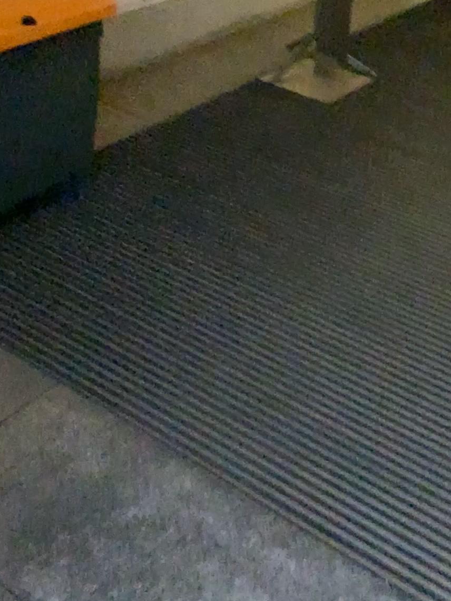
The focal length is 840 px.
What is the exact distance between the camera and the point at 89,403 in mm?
2103

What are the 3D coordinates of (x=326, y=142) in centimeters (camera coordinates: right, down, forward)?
(42, -65, 344)

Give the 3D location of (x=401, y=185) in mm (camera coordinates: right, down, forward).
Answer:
(668, -434, 3156)

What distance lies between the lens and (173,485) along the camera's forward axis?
189 centimetres

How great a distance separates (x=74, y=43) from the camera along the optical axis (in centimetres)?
255

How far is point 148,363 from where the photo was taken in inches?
88.3

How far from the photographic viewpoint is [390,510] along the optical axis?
187 centimetres

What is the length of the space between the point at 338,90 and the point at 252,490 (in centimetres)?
248

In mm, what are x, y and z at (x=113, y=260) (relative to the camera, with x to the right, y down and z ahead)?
(-354, -125, 2652)

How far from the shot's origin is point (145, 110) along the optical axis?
3.60 m

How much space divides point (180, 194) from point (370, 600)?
173 cm

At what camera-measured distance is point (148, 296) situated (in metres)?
2.50

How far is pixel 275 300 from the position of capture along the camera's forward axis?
2.51 metres

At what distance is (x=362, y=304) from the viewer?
8.26 feet

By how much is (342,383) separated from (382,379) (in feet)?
0.36
